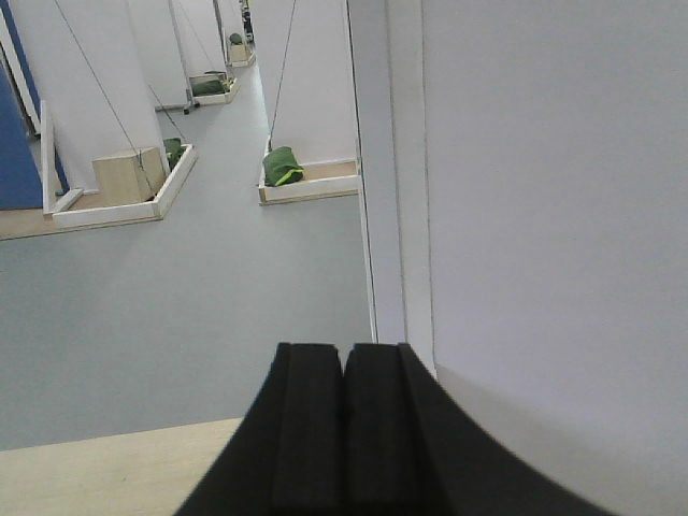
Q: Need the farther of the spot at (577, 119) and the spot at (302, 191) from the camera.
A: the spot at (302, 191)
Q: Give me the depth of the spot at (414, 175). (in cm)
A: 49.8 centimetres
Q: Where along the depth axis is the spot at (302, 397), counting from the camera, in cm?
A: 9.1 centimetres
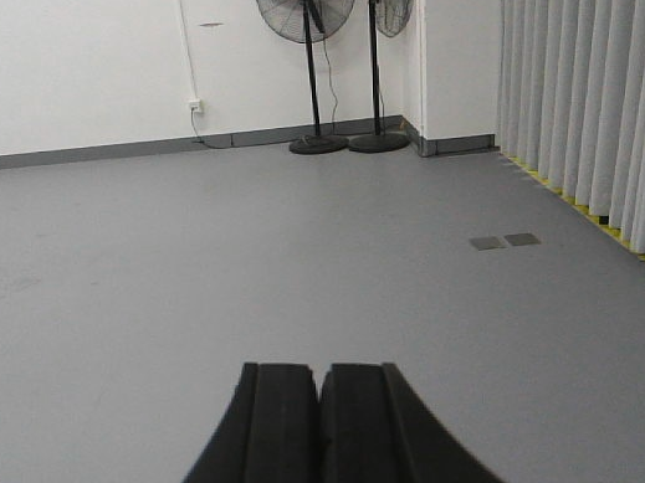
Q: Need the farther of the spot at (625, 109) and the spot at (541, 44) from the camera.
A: the spot at (541, 44)
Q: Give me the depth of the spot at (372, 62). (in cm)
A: 370.6 centimetres
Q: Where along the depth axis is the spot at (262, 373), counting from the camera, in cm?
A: 13.5 centimetres
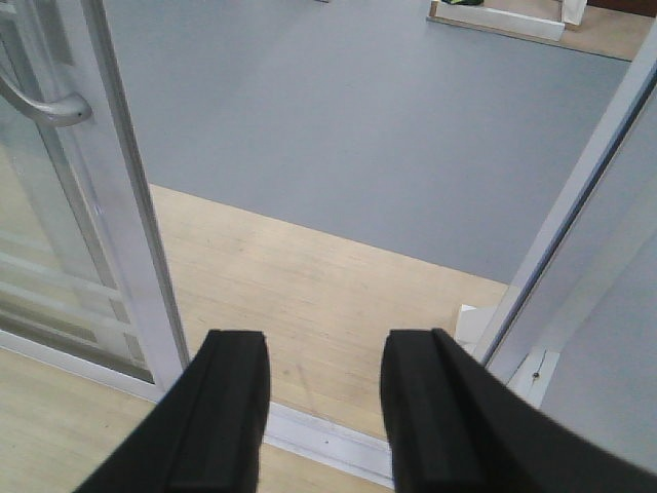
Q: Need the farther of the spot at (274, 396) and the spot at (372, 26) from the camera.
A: the spot at (372, 26)
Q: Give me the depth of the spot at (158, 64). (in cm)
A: 204.7 centimetres
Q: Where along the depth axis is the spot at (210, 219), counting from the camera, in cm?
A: 143.0 centimetres
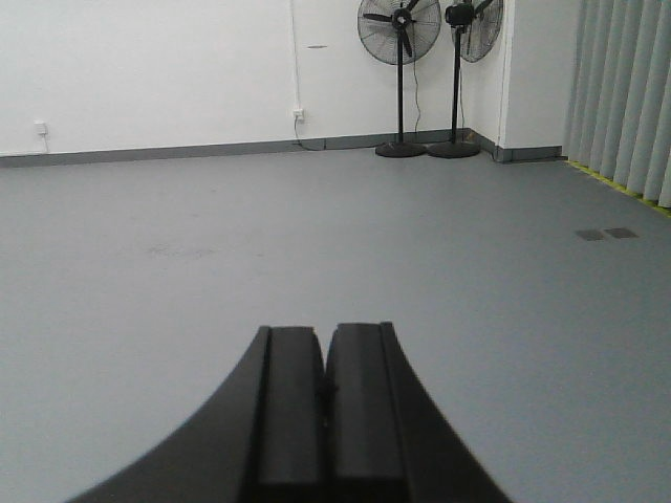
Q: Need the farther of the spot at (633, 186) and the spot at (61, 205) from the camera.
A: the spot at (61, 205)
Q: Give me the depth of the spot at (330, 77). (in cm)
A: 391.6 centimetres
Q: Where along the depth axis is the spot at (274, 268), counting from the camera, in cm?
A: 219.2 centimetres
